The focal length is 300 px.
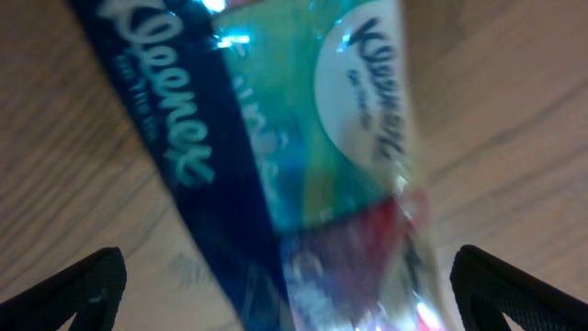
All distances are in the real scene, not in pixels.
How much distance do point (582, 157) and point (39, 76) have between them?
0.786 ft

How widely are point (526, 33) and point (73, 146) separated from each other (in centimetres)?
19.3

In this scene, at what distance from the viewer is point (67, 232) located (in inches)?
5.31

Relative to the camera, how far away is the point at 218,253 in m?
0.07

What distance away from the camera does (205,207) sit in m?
0.07

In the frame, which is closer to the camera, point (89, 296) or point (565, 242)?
point (89, 296)

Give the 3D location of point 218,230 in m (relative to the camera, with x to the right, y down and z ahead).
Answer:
(-0.018, 0.016, 0.072)

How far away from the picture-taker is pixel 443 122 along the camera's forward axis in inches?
5.15

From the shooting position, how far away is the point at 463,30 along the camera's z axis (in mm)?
119

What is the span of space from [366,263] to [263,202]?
2.9 cm

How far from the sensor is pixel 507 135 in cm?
13.5

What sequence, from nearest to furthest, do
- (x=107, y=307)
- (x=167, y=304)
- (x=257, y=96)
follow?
(x=257, y=96) → (x=107, y=307) → (x=167, y=304)

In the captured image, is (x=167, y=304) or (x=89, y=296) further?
(x=167, y=304)

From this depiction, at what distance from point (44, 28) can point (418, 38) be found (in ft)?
0.47

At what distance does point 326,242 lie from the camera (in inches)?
2.75

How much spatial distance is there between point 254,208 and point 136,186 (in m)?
0.09

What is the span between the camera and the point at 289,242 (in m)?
0.07

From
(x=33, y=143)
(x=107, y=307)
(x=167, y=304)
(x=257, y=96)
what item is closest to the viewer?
(x=257, y=96)

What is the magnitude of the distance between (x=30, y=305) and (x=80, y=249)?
0.285ft

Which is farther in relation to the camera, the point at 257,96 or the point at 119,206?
the point at 119,206

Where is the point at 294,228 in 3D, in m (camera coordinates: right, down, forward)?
(0.001, 0.015, 0.069)

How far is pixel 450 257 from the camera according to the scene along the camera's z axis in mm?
154

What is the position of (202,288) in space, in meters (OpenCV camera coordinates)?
(-0.045, 0.062, 0.149)
